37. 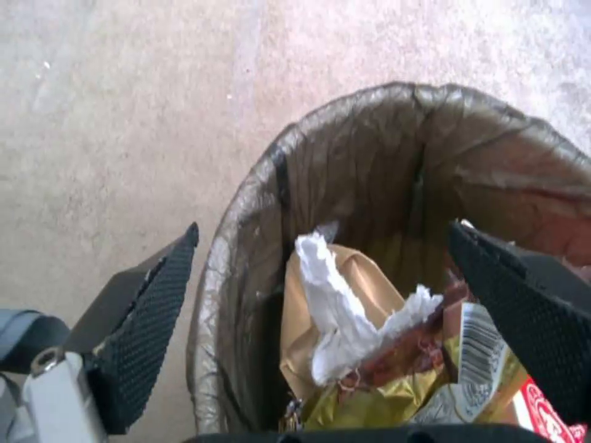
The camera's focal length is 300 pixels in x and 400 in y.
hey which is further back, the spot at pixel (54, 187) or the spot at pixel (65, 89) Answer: the spot at pixel (65, 89)
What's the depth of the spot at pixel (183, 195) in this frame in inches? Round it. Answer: roughly 20 inches
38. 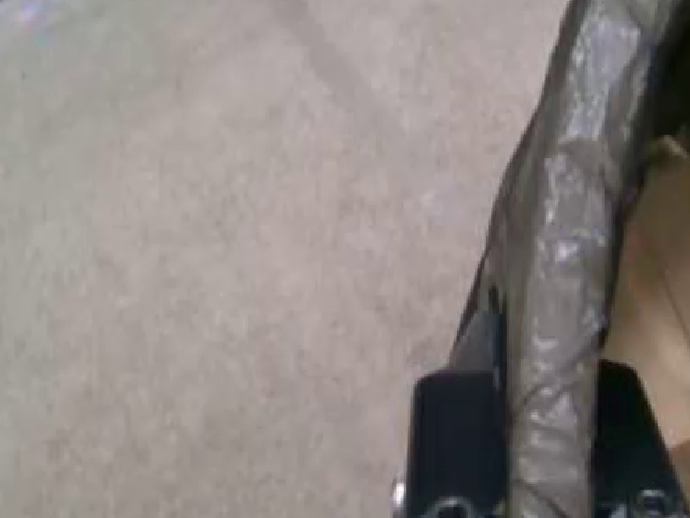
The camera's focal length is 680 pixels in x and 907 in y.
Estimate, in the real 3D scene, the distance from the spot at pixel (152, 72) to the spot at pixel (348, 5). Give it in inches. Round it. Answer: roughly 12 inches
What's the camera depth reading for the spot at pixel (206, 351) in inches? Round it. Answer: roughly 30 inches
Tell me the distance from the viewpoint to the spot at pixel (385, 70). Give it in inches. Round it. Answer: roughly 40 inches
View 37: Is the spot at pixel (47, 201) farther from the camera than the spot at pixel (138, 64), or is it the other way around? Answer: the spot at pixel (138, 64)
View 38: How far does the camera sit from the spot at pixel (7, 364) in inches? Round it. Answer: roughly 32 inches
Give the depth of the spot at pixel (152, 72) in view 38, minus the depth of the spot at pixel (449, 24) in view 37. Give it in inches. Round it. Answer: 18 inches
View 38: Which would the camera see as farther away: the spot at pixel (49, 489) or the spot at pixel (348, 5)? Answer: the spot at pixel (348, 5)
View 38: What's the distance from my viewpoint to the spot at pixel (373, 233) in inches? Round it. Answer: roughly 32 inches
